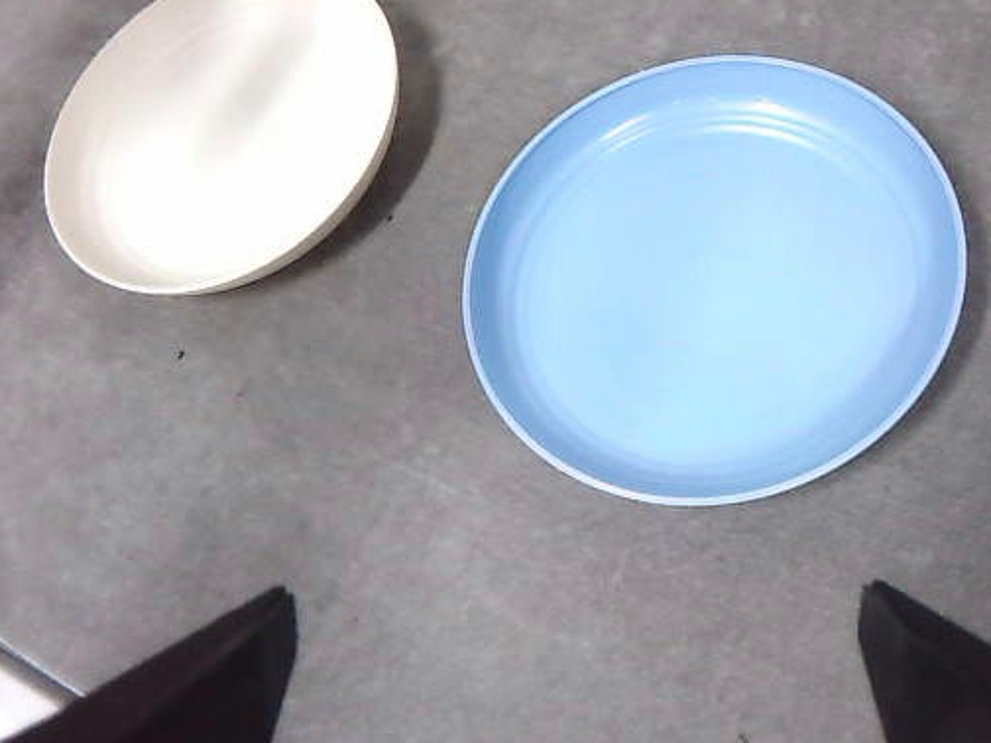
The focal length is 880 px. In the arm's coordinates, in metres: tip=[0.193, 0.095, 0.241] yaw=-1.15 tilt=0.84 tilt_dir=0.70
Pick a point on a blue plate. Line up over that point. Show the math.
Blue plate: pixel (720, 276)
Going straight down, the gripper lands at: (757, 732)
Offset right in the picture ≈ 0.000 m
Offset up in the picture ≈ 0.181 m
Picture right, in the arm's axes = (cos(yaw), sin(yaw)) = (cos(-1.15), sin(-1.15)) = (0.408, -0.913)
Picture up, in the arm's axes = (-sin(yaw), cos(yaw)) = (0.913, 0.408)
Move = offset right · picture right + offset up · picture up = 0.000 · (0.408, -0.913) + 0.181 · (0.913, 0.408) = (0.165, 0.074) m
Target = tip + move = (0.193, 0.095) + (0.165, 0.074) = (0.358, 0.169) m
Length of the move = √(0.165² + 0.074²) = 0.181 m
Already lined up (within 0.02 m)? 0.181 ≥ 0.02, so no
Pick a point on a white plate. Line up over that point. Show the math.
White plate: pixel (219, 118)
Going straight down, the gripper lands at: (757, 732)
Offset right in the picture ≈ -0.260 m
Offset up in the picture ≈ 0.311 m
Picture right, in the arm's axes = (cos(yaw), sin(yaw)) = (cos(-1.15), sin(-1.15)) = (0.408, -0.913)
Picture up, in the arm's axes = (-sin(yaw), cos(yaw)) = (0.913, 0.408)
Move = offset right · picture right + offset up · picture up = -0.260 · (0.408, -0.913) + 0.311 · (0.913, 0.408) = (0.178, 0.364) m
Target = tip + move = (0.193, 0.095) + (0.178, 0.364) = (0.371, 0.459) m
Length of the move = √(0.178² + 0.364²) = 0.405 m
Already lined up (within 0.02 m)? 0.405 ≥ 0.02, so no
